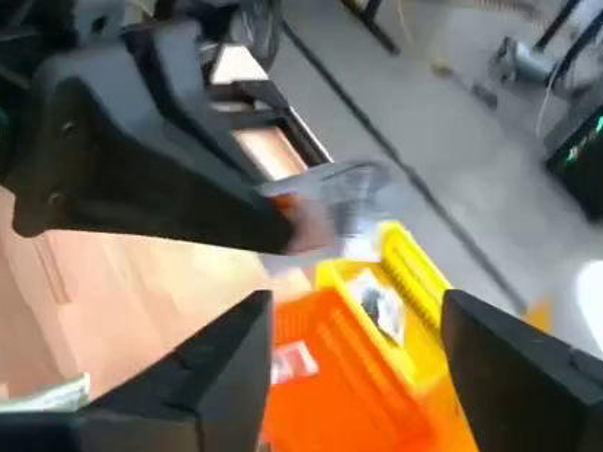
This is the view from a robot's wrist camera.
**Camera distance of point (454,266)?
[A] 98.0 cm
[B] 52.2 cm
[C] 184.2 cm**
C

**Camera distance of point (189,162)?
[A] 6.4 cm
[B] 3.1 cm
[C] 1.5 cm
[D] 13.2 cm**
D

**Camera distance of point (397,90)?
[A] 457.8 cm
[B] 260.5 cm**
B

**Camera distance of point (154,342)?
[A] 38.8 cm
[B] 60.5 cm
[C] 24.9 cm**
A

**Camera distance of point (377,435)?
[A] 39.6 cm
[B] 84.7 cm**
A

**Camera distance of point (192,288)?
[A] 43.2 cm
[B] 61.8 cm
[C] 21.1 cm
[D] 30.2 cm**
A

